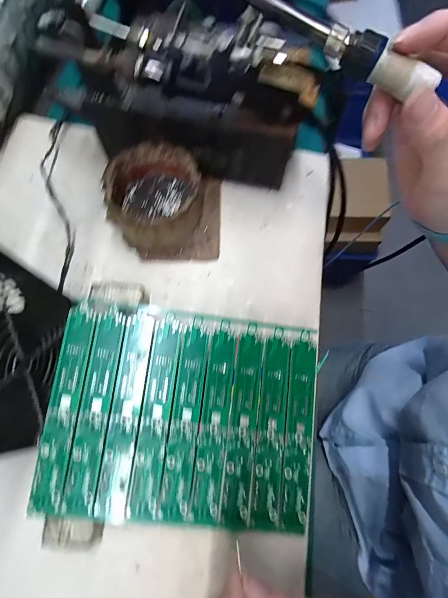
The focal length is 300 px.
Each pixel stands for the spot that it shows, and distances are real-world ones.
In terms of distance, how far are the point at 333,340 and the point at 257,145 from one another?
2.593 ft

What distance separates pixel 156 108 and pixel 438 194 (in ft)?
0.690

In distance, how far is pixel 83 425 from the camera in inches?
8.13

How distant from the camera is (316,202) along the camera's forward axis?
0.309m

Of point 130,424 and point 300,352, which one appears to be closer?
point 130,424

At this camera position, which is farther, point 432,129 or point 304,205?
point 304,205

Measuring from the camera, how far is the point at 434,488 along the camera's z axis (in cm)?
21.3

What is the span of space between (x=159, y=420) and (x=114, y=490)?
54mm

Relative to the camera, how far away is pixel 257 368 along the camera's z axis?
233 millimetres

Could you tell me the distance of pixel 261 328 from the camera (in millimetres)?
241

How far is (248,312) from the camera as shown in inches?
10.79

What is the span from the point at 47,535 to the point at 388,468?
0.310m

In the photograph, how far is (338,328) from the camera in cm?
94.2

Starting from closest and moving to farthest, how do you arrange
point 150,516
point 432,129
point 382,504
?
1. point 432,129
2. point 150,516
3. point 382,504

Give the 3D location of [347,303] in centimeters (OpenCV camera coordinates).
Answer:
(37.2, 1.6, 92.1)

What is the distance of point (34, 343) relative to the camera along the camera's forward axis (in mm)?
203

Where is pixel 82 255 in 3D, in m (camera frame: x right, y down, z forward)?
(-0.137, -0.041, 0.293)

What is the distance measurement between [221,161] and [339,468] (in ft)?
1.201

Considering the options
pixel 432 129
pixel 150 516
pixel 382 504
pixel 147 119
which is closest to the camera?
pixel 432 129

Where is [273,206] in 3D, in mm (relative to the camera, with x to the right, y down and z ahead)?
(49, -90, 307)

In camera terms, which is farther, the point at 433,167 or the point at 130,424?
the point at 130,424

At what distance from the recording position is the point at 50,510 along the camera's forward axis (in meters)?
0.192

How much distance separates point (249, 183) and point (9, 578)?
1.287 feet
